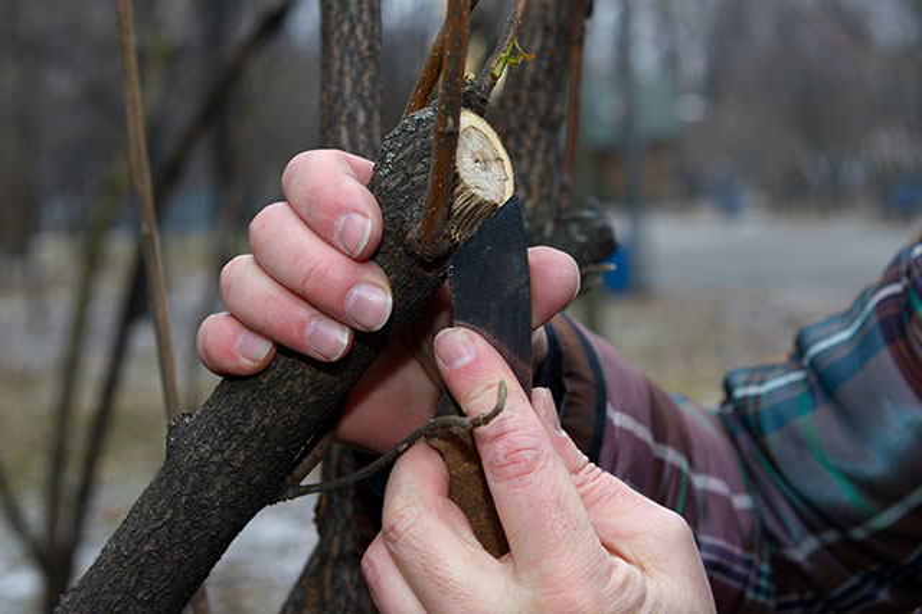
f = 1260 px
(1) How wide does the knife at x=504, y=330 measure? Measure in cm. Tell me briefly.
Solution: Just about 3.0 cm.
